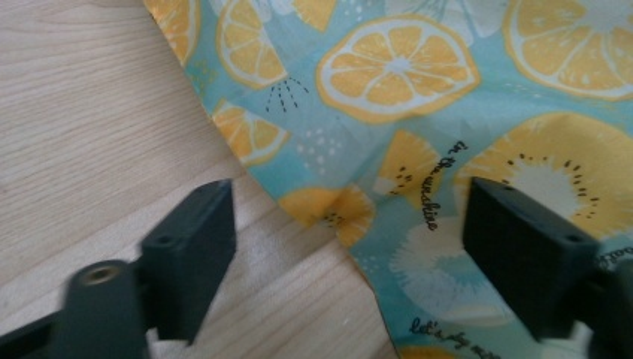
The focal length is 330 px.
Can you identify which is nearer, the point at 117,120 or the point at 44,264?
the point at 44,264

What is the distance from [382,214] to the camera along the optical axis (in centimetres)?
12.5

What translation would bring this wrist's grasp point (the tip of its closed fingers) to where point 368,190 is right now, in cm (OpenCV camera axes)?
(0.9, -0.4, 0.4)

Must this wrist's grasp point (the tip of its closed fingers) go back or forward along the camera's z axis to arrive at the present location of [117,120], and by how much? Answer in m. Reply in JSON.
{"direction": "forward", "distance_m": 0.024}

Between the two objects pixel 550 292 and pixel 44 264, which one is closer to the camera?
pixel 550 292

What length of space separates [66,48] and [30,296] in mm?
107

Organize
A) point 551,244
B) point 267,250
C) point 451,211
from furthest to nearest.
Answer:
point 267,250 → point 451,211 → point 551,244

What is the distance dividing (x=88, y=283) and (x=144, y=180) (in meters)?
0.079

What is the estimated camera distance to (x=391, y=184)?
0.117 meters

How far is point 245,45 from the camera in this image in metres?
0.121

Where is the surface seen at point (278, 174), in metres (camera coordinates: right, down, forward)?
(-0.014, -0.002, 0.115)

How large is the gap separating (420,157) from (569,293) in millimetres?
58

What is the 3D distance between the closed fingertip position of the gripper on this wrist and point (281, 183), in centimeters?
2.4

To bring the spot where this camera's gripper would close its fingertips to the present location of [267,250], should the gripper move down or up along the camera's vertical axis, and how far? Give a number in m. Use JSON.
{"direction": "down", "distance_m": 0.021}

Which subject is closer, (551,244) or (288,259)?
(551,244)

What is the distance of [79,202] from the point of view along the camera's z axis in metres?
0.124

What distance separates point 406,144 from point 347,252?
0.051 m

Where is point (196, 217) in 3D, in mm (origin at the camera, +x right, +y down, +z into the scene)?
(-28, 9, 75)

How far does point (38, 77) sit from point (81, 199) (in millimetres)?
62

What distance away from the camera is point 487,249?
8.7 centimetres

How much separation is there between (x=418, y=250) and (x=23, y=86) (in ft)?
0.584

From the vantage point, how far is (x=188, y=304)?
0.069 m

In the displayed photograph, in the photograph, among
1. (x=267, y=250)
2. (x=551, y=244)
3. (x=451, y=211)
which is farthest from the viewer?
(x=267, y=250)

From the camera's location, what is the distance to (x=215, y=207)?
8.2 cm

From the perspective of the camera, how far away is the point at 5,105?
0.132m

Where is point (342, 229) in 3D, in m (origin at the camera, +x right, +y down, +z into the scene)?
(0.011, 0.020, 0.132)

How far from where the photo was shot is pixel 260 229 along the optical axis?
13.1 centimetres
